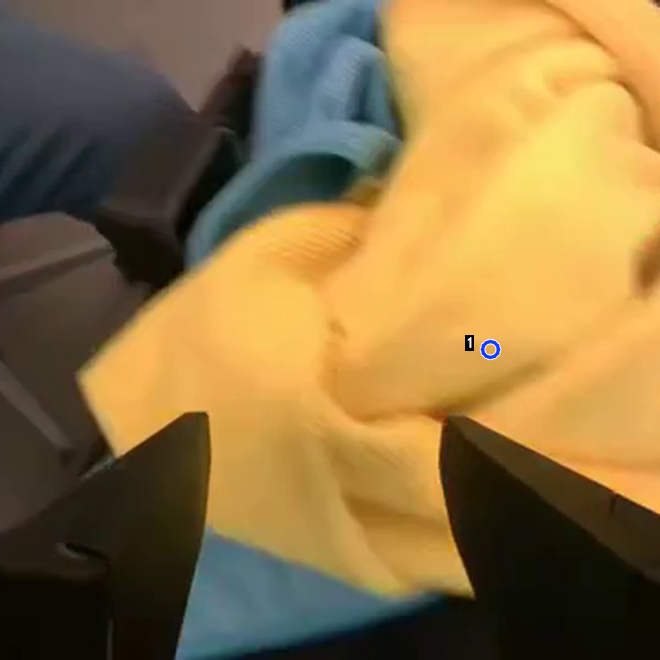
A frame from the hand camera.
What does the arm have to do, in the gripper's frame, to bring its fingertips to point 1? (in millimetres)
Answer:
Right: 38 mm, then up: 6 mm, then forward: 28 mm
